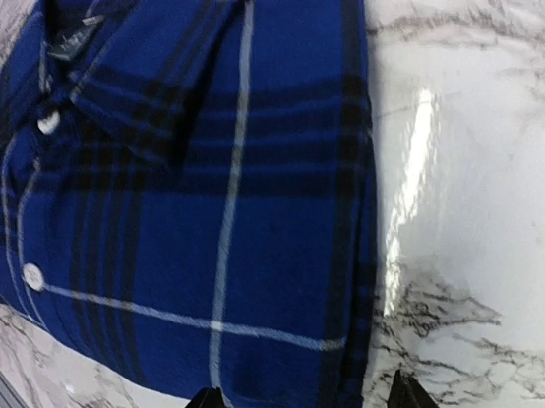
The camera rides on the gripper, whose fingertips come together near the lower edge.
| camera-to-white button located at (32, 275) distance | 13 cm |
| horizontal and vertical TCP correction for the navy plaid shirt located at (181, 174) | left by 4 cm, up by 6 cm |
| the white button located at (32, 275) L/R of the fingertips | left |
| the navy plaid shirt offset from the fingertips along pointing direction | 5 cm |
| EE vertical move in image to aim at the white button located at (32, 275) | up |
